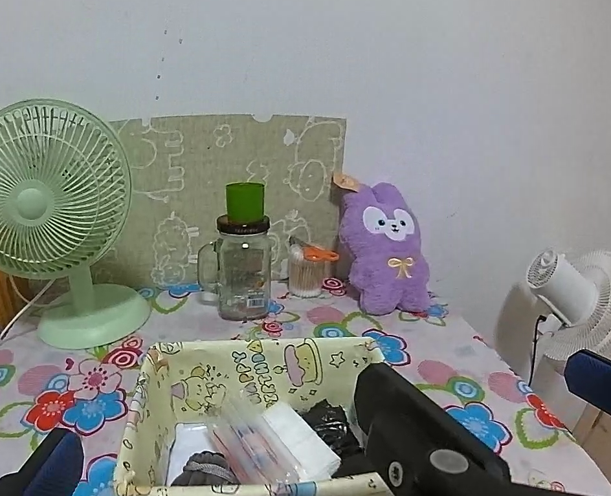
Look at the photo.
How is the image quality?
The picture is evenly lit and fairly clear, though a little soft and grainy.
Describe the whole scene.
A table with a colourful floral cloth stands against a plain pale wall, holding a green fan, a glass mug-style jar with a green object on top, a small container with an orange lid and a purple plush toy. In front is a pale yellow fabric-lined bin with cartoon prints, holding plastic packaging and dark items. A white fan is off to the right, and dark gripper parts show at the bottom and sides.
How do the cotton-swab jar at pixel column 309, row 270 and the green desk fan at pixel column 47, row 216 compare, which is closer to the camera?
the green desk fan
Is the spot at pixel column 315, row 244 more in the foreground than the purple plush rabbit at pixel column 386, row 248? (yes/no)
no
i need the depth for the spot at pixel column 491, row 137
72.9 cm
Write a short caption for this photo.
A robot gripper's view of a patterned storage bin on a floral tablecloth, with a fan and a plush toy behind it.
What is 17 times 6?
It's 102.
